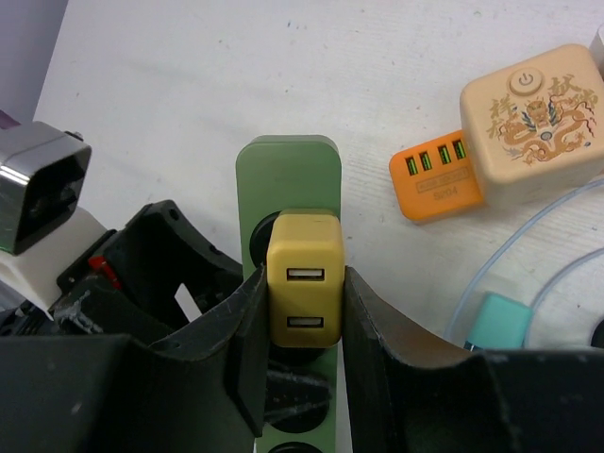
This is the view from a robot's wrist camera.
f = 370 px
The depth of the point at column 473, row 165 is 0.206m.
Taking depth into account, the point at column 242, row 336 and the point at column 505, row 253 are 0.222m apart.
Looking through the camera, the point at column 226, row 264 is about 0.221m away.
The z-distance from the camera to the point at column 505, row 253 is 0.247m.
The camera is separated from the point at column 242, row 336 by 0.080m.
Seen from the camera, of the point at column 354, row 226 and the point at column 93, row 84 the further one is the point at column 93, row 84.
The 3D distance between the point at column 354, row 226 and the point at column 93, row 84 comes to 0.382m.
